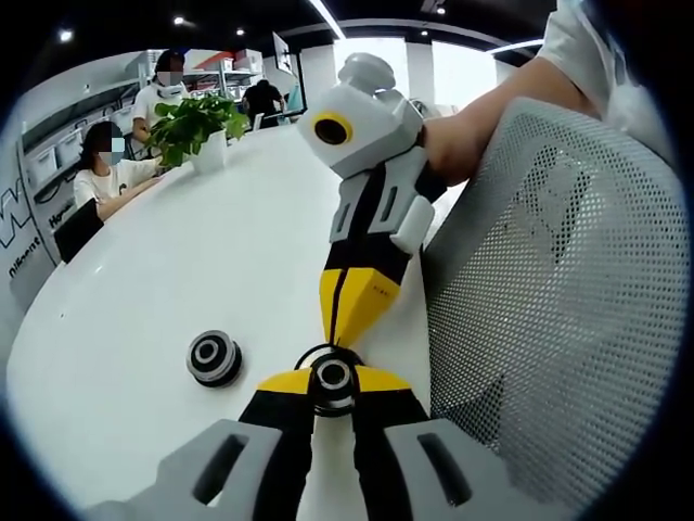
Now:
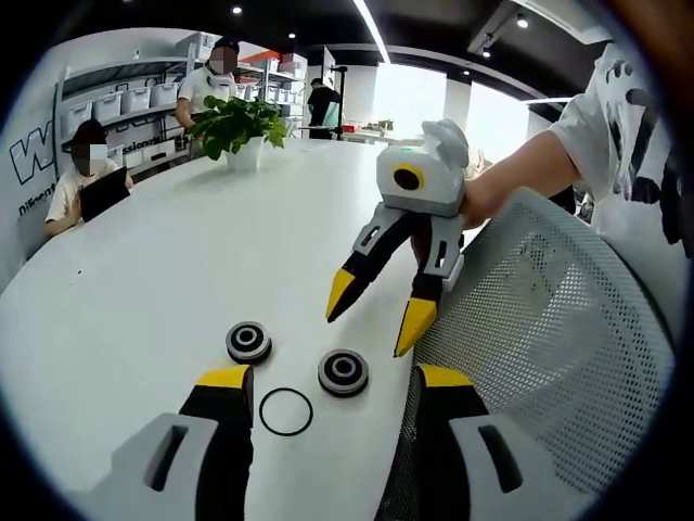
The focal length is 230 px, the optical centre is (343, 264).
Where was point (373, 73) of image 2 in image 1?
[330, 51]
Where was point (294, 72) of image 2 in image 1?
[250, 66]
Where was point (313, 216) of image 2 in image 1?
[283, 194]
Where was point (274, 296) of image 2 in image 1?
[242, 294]
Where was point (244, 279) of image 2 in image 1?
[209, 281]
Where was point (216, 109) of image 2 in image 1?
[169, 115]
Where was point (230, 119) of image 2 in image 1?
[184, 121]
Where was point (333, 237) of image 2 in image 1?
[306, 210]
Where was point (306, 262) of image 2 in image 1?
[277, 244]
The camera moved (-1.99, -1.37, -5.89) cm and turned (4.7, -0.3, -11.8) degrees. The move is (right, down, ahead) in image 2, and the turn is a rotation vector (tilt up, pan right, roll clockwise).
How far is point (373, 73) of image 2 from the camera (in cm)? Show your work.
In image 1: (330, 51)
Lens distortion: too large to triangulate
Estimated depth ≈ 393.2 cm
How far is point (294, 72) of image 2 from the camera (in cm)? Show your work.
In image 1: (250, 66)
Lens distortion: too large to triangulate
Estimated depth ≈ 302.2 cm
